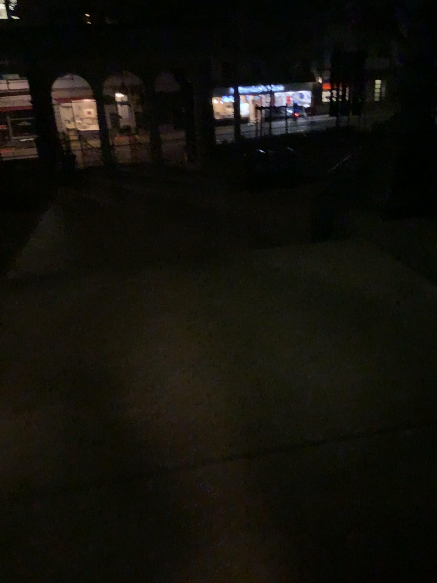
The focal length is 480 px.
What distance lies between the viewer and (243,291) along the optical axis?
354cm

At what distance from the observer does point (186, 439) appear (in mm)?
2145

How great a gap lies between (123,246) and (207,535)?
338 cm

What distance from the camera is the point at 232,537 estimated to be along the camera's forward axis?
1.68 m

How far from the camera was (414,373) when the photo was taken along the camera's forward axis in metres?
2.50

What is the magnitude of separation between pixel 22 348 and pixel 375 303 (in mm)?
2288

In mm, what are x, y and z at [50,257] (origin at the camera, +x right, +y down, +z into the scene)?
(-1539, -255, 4453)

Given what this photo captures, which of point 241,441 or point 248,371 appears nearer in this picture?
point 241,441

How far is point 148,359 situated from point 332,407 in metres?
1.07

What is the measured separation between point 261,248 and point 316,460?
2.65 metres

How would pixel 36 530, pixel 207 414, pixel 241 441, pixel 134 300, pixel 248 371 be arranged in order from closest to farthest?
1. pixel 36 530
2. pixel 241 441
3. pixel 207 414
4. pixel 248 371
5. pixel 134 300

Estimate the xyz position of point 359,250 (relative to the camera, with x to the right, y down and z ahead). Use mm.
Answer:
(1228, -299, 4188)

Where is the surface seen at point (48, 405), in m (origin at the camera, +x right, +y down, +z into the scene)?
(-0.85, 0.60, 2.42)

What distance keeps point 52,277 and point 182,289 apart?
1137 millimetres

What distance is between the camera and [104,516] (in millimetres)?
1790

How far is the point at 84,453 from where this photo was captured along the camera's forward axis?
2096 millimetres

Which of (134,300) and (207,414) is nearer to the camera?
(207,414)

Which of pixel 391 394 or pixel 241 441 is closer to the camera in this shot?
pixel 241 441

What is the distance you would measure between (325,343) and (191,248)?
2.04m

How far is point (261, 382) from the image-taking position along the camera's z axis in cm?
251

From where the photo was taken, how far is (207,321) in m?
3.16

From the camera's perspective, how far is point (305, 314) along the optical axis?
10.4ft

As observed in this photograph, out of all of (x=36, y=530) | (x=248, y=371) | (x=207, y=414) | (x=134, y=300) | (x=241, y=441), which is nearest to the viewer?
(x=36, y=530)
